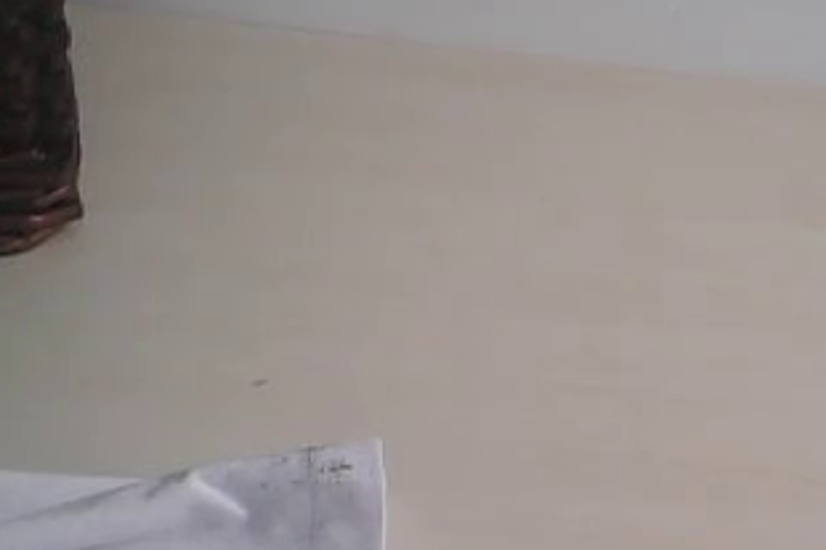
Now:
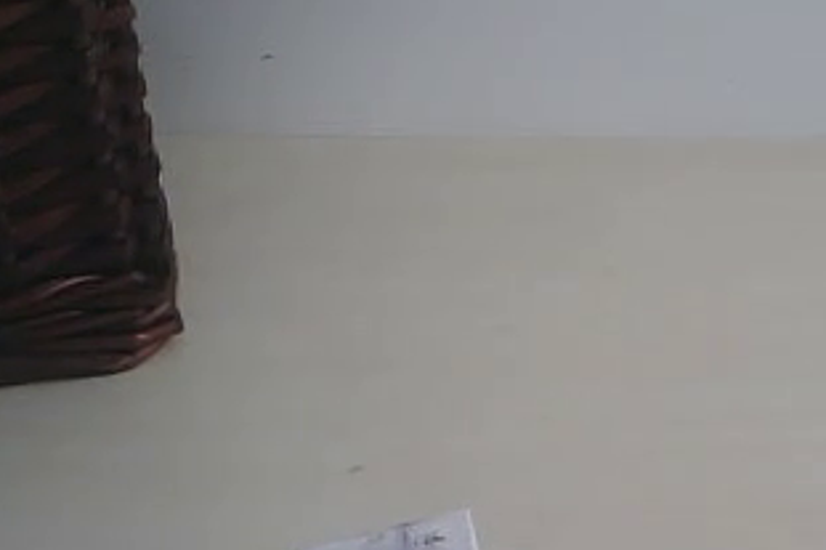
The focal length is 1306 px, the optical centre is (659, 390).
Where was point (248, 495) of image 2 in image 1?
[142, 400]
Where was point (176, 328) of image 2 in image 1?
[75, 213]
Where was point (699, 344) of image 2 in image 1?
[628, 285]
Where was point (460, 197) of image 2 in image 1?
[390, 105]
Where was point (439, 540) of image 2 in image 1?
[346, 468]
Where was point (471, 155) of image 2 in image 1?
[404, 61]
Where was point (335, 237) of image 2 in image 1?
[254, 133]
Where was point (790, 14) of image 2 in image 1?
out of view
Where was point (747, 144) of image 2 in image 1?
[691, 82]
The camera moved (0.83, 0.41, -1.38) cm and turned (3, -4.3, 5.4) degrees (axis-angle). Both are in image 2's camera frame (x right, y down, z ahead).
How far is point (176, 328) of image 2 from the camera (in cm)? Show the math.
Match in image 1: (75, 213)
Lens distortion: small
Without the rotation = (75, 213) rotated by (-3, 4.3, -5.4) degrees = (181, 336)
Parallax in y = 336 - 328 = 8 px, too small to triangulate
Depth by eye: about 53.6 cm
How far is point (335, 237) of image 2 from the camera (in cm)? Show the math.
Match in image 1: (254, 133)
Lens distortion: small
Without the rotation = (254, 133) rotated by (-3, 4.3, -5.4) degrees = (343, 241)
Parallax in x = 343 - 335 = 8 px, too small to triangulate
Depth by eye: about 62.9 cm
